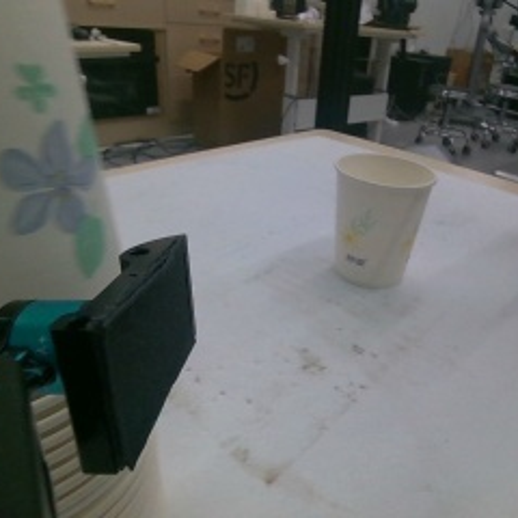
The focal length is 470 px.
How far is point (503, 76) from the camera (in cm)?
428.9
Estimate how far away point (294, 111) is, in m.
2.310
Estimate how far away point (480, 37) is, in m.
4.262
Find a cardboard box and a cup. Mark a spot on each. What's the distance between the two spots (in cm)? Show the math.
Cardboard box: pixel (236, 78), depth ≈ 250.5 cm
Cup: pixel (374, 257), depth ≈ 32.2 cm
Gap in the image plane ≈ 108.3 cm
Depth gap = 250.5 - 32.2 = 218.3 cm
Total distance = sqrt(gap in the image plane^2 + depth gap^2) = sqrt(108.3^2 + 218.3^2) = 243.7 cm
